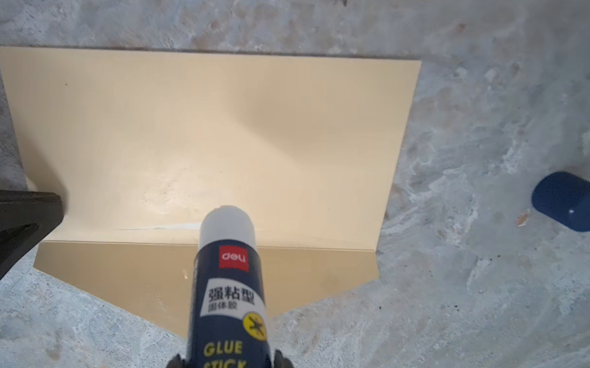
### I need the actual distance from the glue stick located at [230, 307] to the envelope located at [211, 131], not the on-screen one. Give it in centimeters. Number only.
11.1

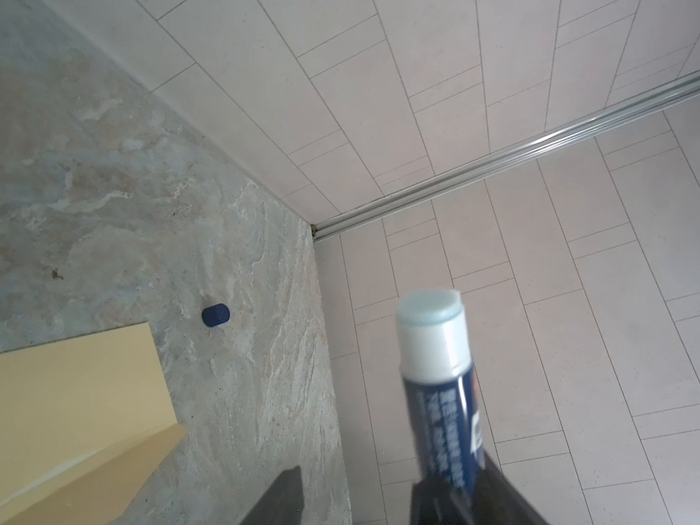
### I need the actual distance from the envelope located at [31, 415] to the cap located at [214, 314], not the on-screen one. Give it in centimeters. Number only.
20.2

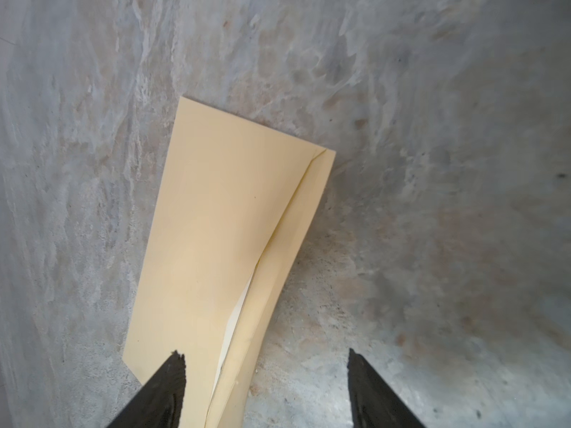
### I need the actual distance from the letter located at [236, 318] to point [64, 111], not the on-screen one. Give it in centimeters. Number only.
27.9

